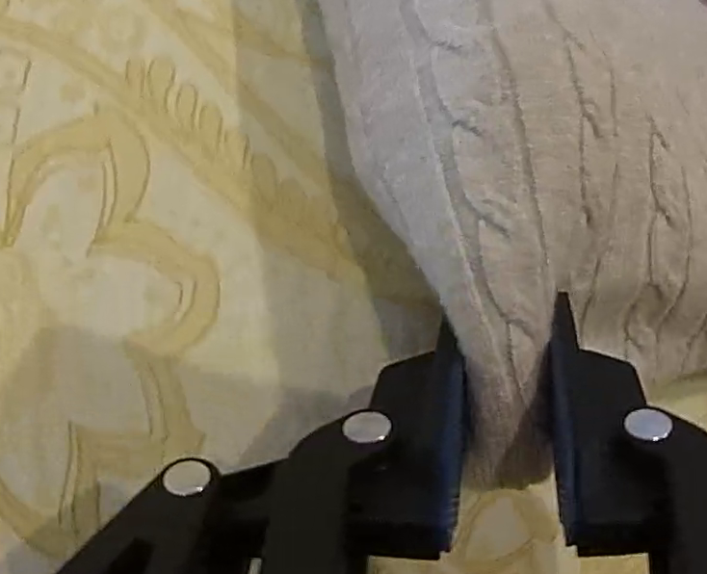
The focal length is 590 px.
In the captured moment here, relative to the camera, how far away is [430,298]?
0.153 meters

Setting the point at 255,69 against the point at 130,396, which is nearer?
the point at 130,396

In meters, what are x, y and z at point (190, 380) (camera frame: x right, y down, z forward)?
(-0.032, 0.019, 0.113)

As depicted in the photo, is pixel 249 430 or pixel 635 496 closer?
pixel 635 496

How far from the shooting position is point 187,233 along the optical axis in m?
0.122

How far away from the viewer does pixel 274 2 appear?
5.98 inches

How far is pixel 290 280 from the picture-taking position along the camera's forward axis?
0.132 m

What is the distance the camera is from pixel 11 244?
0.331 feet

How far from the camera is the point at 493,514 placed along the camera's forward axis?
146 millimetres

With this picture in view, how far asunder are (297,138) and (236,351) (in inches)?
2.19

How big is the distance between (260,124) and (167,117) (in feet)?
0.079

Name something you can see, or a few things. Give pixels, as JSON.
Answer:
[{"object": "beige knit sweater", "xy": [512, 79]}]

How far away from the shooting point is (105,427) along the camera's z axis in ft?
0.333

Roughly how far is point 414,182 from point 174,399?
0.208 ft

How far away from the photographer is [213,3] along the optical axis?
14.0 centimetres

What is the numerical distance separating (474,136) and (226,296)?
60 mm

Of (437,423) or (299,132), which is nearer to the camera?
(437,423)

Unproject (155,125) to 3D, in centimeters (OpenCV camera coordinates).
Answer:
(-4.6, -3.3, 12.4)
